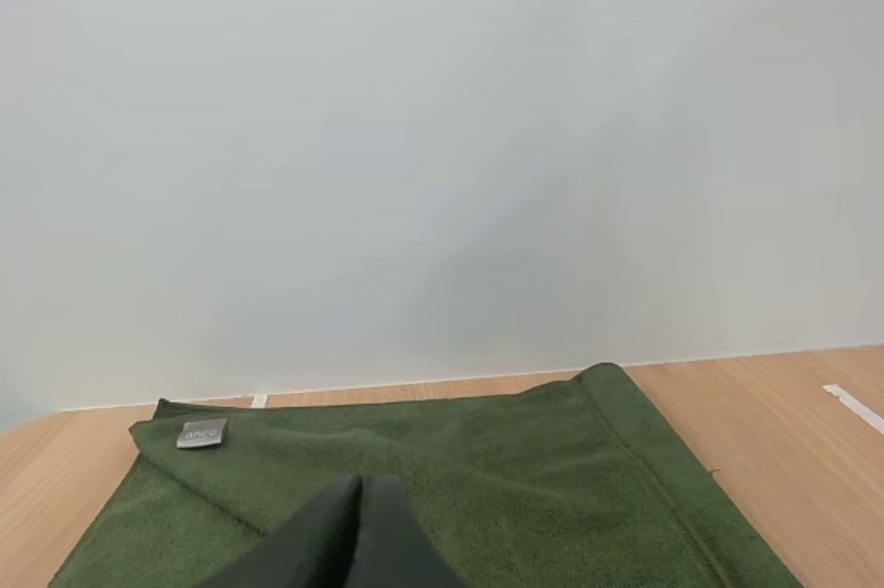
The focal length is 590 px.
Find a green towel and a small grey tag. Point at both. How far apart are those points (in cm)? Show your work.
Green towel: at (561, 497), depth ≈ 35.3 cm
Small grey tag: at (201, 433), depth ≈ 42.9 cm
Offset in the image plane ≈ 24.6 cm
Depth offset = 42.9 - 35.3 = 7.6 cm
Total distance = √(offset in the image plane² + depth offset²) = √(24.6² + 7.6²) = 25.7 cm
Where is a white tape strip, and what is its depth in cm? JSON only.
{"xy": [877, 421], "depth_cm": 39.6}
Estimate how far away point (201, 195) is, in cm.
42.9
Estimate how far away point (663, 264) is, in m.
0.461
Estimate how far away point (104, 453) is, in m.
0.445
